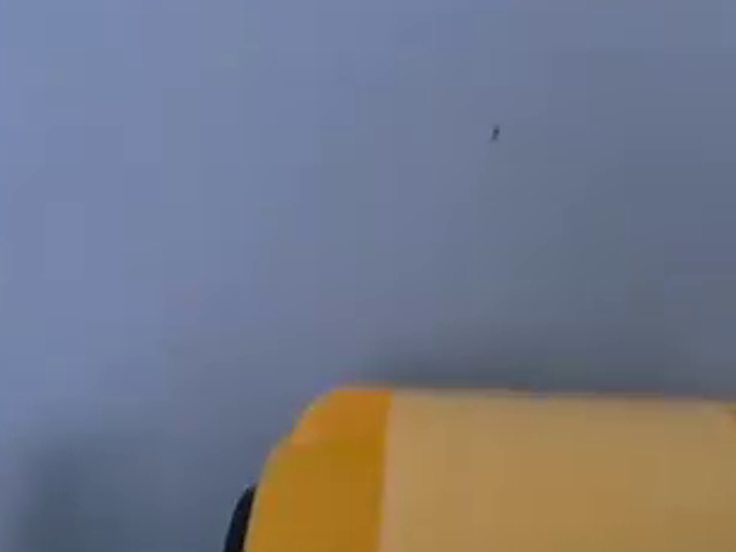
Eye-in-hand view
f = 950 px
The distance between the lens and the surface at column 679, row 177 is 116 millimetres.
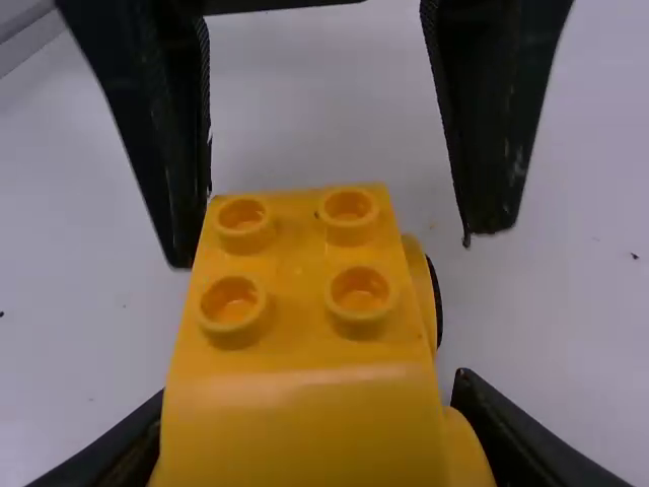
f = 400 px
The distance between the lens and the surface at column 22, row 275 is 143 millimetres.
